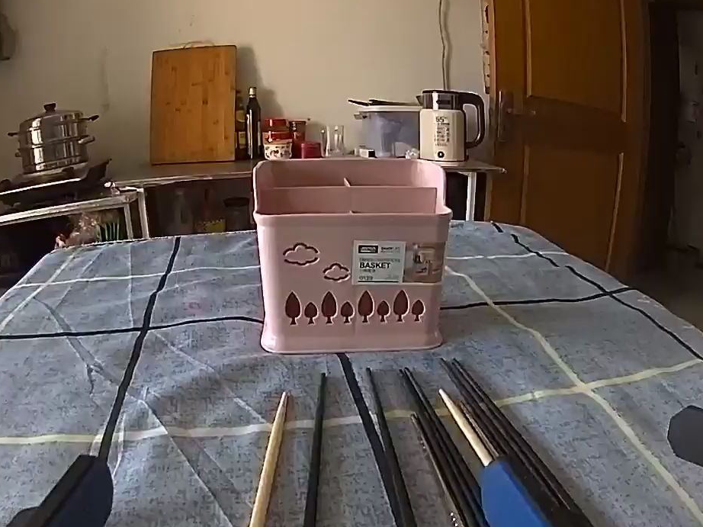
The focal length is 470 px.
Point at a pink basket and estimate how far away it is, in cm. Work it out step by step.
Location: (354, 233)
Endpoints: (260, 257), (444, 251)
Apparent span = √((444 − 260)² + (257 − 251)²) = 184 px
True span ≈ 13.8 cm
Distance from the camera = focal length × true span / apparent span = 470 × 13.8 / 184 = 35.2 cm
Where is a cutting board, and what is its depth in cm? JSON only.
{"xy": [193, 92], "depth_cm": 148.6}
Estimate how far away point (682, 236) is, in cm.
260.8
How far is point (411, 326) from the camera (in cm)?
36.3
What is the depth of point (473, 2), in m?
1.470
